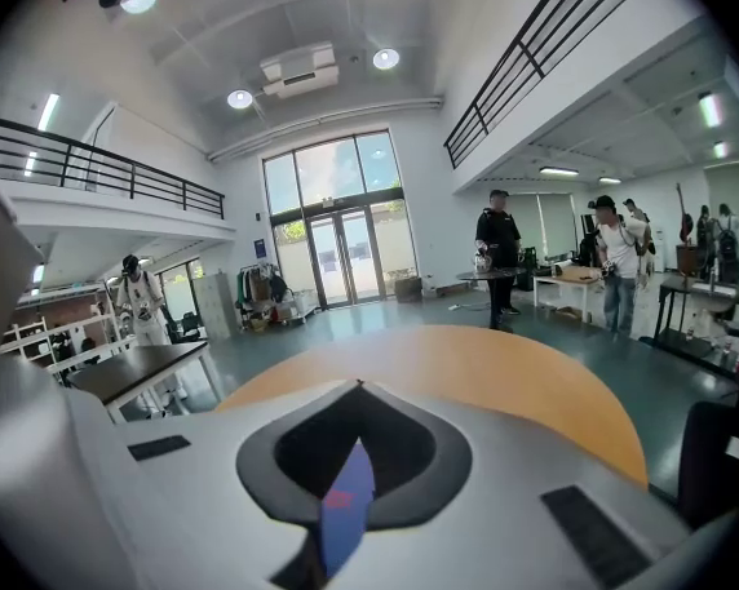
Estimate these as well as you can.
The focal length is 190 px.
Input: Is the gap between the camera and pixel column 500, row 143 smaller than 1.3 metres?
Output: No.
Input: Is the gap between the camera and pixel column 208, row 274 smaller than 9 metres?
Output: Yes.
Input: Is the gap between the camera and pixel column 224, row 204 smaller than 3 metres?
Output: No.
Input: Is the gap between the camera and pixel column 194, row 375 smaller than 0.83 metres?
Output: No.
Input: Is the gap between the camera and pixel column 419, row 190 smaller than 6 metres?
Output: Yes.
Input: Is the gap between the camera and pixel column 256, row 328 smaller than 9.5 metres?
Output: Yes.
